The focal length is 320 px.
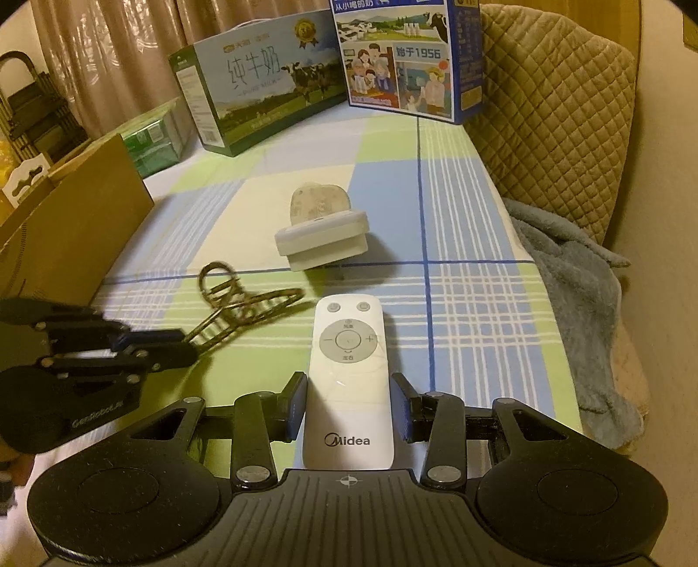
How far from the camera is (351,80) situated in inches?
18.82

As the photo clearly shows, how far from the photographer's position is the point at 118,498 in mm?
41

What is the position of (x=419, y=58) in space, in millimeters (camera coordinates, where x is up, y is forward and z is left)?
(348, 365, -101)

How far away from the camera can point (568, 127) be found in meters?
0.45

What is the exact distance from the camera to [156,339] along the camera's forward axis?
0.619ft

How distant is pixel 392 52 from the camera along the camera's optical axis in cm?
38.5

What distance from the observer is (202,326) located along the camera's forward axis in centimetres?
23.6

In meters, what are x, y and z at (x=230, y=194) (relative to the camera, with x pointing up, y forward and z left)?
(0.135, 0.376, 0.148)

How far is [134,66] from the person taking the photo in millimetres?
1032

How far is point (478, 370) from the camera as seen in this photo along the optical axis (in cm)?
18.2

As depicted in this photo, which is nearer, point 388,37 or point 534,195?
point 388,37

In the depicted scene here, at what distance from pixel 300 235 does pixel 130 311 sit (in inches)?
8.00

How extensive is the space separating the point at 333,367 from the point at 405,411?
5.6 cm

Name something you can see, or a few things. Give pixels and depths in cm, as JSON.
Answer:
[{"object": "white square box", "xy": [323, 242], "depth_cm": 20.9}, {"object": "clip", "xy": [244, 305], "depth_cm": 24.8}, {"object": "quilted cushion", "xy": [554, 105], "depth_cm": 42.9}, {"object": "cardboard box", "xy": [74, 218], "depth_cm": 26.4}, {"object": "white Midea remote", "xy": [349, 375], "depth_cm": 14.6}, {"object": "checked cloth", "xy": [458, 196], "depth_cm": 29.6}]

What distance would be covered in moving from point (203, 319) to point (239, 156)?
324 millimetres

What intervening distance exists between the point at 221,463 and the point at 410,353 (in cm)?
12.9

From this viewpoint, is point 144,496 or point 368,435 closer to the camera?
point 144,496

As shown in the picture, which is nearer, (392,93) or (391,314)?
(391,314)
